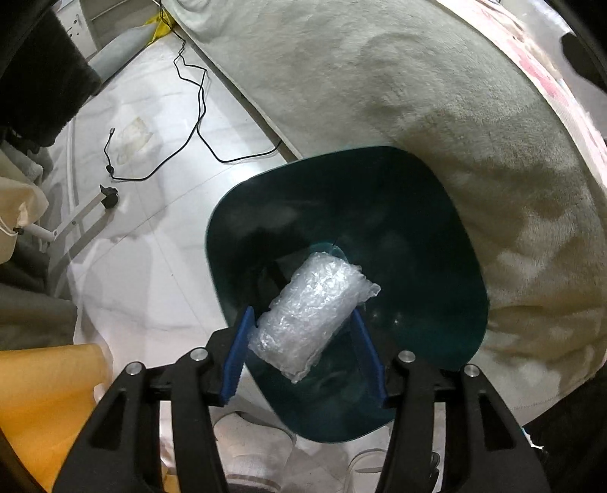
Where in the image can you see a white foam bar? Not in this picture
I want to know how far the surface at (302, 344) is from the camera. [centimeters] Number only. 10.2
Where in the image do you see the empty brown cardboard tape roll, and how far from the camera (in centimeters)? Empty brown cardboard tape roll not found
between the surface at (427, 201) and the surface at (322, 275) which is further from camera surface at (427, 201)
Which has the larger depth value, the teal bin located at (417, 209) or the surface at (451, 149)? teal bin located at (417, 209)
Let me know the depth of the pale floor located at (151, 247). [centimeters] Number only. 41.6
Q: distance between the grey blanket located at (379, 95) and the surface at (140, 264), in centimeters? Number only. 50.2
